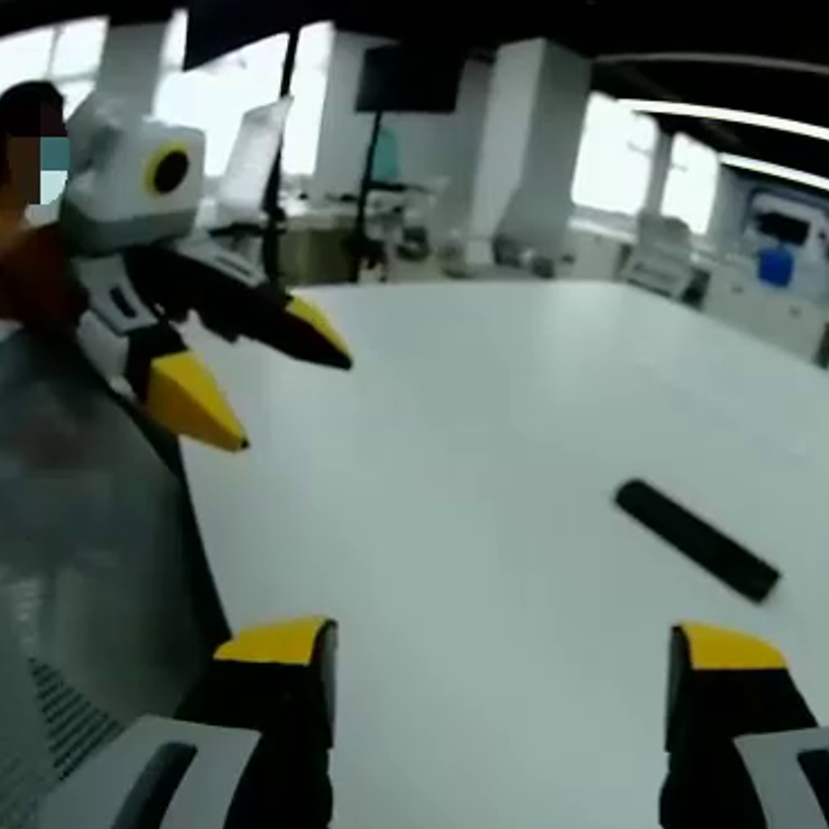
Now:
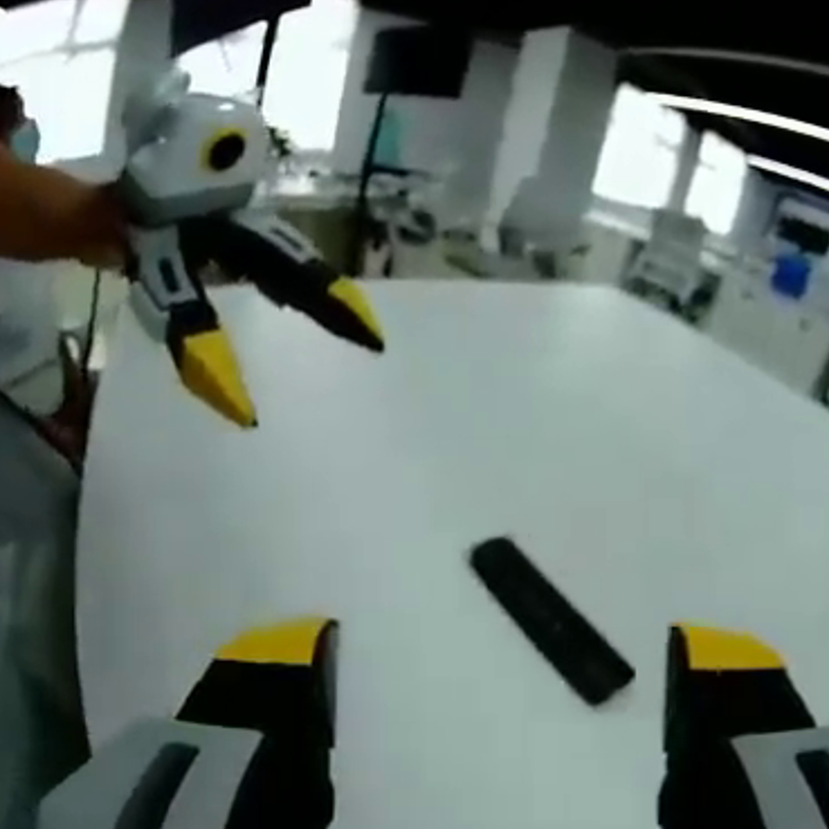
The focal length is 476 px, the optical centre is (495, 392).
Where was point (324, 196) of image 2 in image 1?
[322, 216]
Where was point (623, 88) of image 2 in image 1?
[594, 97]
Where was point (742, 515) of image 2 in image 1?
[802, 460]
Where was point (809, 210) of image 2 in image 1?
[785, 203]
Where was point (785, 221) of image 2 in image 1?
[762, 215]
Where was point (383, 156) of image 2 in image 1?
[381, 173]
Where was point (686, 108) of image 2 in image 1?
[658, 113]
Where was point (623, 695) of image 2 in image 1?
[771, 598]
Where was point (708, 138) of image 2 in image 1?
[679, 140]
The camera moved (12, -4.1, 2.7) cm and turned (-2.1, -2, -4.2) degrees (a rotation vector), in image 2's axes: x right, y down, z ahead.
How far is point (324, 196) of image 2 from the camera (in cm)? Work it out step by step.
In image 1: (322, 216)
Lens distortion: too large to triangulate
Estimated depth ~ 193.1 cm
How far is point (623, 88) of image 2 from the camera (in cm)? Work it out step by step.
In image 1: (594, 97)
Lens distortion: too large to triangulate
Estimated depth ~ 378.8 cm
